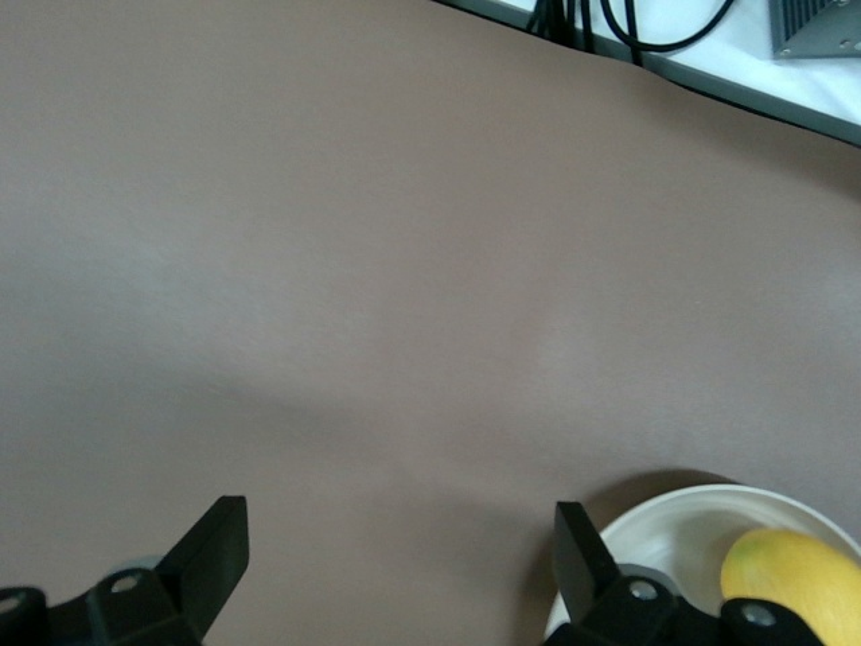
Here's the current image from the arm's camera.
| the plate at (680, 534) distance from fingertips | 20.4cm. |
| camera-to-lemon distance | 25.6cm. |
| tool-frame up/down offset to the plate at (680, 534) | Down by 6.6cm. |
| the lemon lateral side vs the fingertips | Right. |
